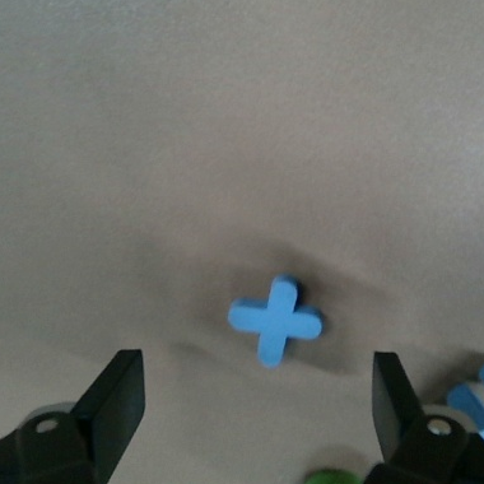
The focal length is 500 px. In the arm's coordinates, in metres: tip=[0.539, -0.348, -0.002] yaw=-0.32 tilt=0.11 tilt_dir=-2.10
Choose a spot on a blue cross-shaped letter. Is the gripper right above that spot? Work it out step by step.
Blue cross-shaped letter: at (274, 317)
Where the gripper would land: (258, 379)
Error right in the picture ≈ 0.007 m
Error up in the picture ≈ 0.028 m
Picture right, in the arm's axes = (cos(yaw), sin(yaw)) = (cos(-0.32), sin(-0.32)) = (0.949, -0.315)
Picture up, in the arm's axes = (-sin(yaw), cos(yaw)) = (0.315, 0.949)
Move = error right × picture right + error up × picture up = 0.007 × (0.949, -0.315) + 0.028 × (0.315, 0.949) = (0.015, 0.024) m
Target = tip + move = (0.539, -0.348) + (0.015, 0.024) = (0.554, -0.324) m
Distance to move = √(0.015² + 0.024²) = 0.028 m
Lined up (within 0.02 m)? 0.028 ≥ 0.02, so no
